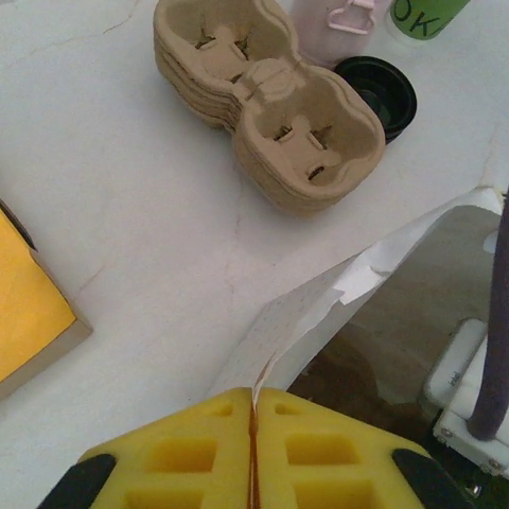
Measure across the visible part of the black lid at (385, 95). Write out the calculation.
Actual span ≈ 8.5 cm
Edge pixels: (357, 56), (407, 125)
Span in pixels = sqrt((407 - 357)^2 + (125 - 56)^2) = 85 px
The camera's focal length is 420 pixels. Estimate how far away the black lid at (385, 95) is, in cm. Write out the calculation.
Distance from the camera = focal length * actual span / span in pixels = 420 * 8.5 / 85 = 42.0 cm
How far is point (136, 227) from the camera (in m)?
0.355
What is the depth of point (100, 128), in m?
0.377
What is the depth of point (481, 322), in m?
0.156
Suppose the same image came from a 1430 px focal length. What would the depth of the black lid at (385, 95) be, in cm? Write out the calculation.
Distance from the camera = focal length * actual span / span in pixels = 1430 * 8.5 / 85 = 143.0 cm
